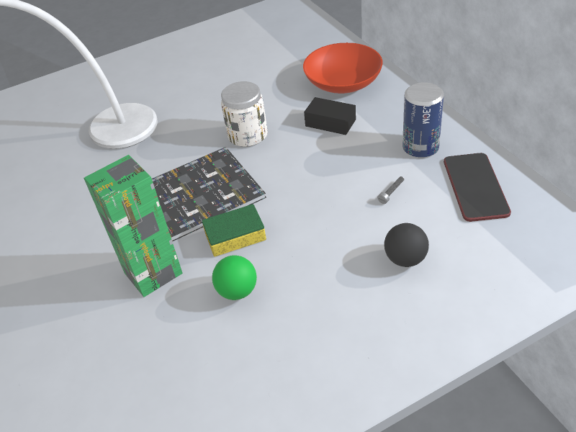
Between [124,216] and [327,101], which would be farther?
[327,101]

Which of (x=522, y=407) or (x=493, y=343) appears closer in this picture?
(x=493, y=343)

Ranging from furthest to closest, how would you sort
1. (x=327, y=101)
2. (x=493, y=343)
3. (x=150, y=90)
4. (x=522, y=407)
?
1. (x=522, y=407)
2. (x=150, y=90)
3. (x=327, y=101)
4. (x=493, y=343)

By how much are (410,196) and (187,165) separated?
40.9 cm

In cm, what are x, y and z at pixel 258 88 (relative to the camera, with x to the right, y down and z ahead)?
(-5.5, -23.5, 119.1)

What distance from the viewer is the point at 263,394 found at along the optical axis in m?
0.863

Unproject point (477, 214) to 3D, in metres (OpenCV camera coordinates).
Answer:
(0.306, -0.003, 1.045)

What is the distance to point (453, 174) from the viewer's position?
1116 millimetres

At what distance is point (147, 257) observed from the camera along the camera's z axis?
959 mm

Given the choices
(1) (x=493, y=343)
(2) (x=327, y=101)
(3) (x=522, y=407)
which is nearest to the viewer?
(1) (x=493, y=343)

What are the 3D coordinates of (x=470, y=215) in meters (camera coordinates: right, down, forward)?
(0.295, -0.001, 1.045)

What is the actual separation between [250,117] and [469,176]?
404 millimetres

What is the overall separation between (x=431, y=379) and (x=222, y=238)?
385 millimetres

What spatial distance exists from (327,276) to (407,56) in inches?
36.30

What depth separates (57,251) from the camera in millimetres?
1088

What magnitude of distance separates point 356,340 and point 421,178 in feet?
1.159

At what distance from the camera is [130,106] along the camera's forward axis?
4.394 ft

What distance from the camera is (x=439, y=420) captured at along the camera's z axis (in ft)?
5.917

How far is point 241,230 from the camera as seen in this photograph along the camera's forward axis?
1.035 meters

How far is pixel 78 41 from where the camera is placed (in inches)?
45.84

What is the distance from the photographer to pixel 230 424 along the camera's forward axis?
32.97 inches

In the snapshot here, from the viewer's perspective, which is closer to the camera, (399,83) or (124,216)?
(124,216)

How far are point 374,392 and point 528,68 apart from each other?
80.9 cm
